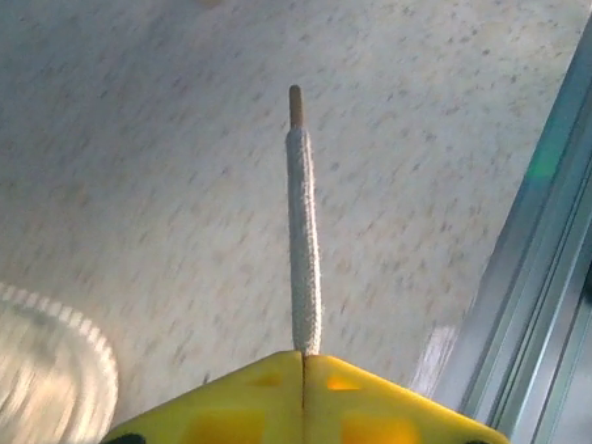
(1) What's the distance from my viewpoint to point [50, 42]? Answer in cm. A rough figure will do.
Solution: I'd estimate 27 cm.
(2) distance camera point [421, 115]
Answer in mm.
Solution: Depth: 293 mm.
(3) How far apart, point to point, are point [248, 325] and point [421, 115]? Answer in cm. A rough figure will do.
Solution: Looks like 15 cm.
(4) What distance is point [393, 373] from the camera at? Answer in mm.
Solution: Roughly 248 mm.
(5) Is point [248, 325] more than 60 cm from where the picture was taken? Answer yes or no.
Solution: no
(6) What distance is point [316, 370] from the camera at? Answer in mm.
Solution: I'd estimate 84 mm.
